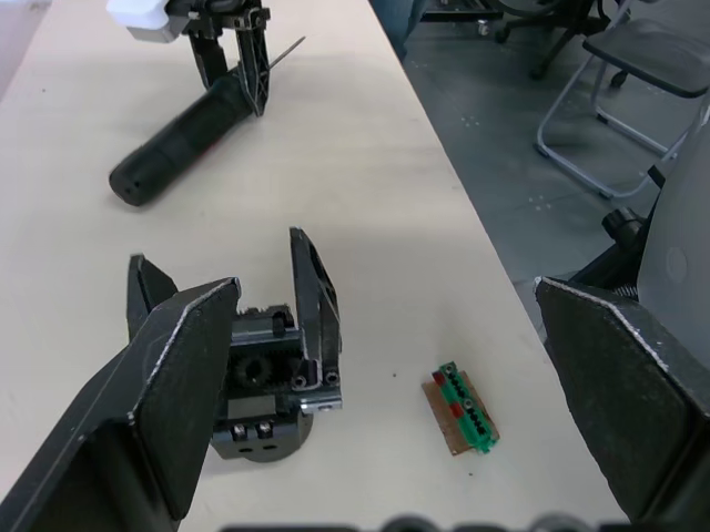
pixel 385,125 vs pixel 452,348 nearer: Pixel 452,348
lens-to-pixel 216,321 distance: 8.8 cm
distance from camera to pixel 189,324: 7.2 cm
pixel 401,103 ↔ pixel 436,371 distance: 28.0 cm
